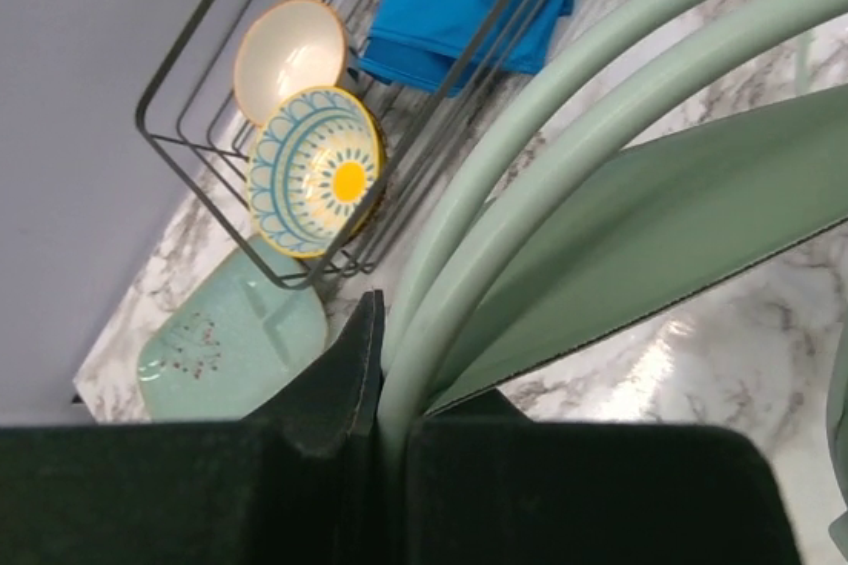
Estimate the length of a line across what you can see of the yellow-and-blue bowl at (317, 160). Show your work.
Physical span ≈ 12.0 cm
Opposite edges: (262, 235), (356, 100)
Span in the image = sqrt((356 - 262)^2 + (235 - 100)^2) = 165 px
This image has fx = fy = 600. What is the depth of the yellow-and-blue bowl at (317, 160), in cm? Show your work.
Distance = focal length * physical span / span in the image = 600 * 12.0 / 165 = 43.6 cm
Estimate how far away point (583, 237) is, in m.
0.093
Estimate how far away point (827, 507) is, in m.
0.340
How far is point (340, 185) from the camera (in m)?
0.468
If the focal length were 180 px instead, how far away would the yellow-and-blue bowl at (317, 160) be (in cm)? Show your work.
Distance = focal length * physical span / span in the image = 180 * 12.0 / 165 = 13.1 cm
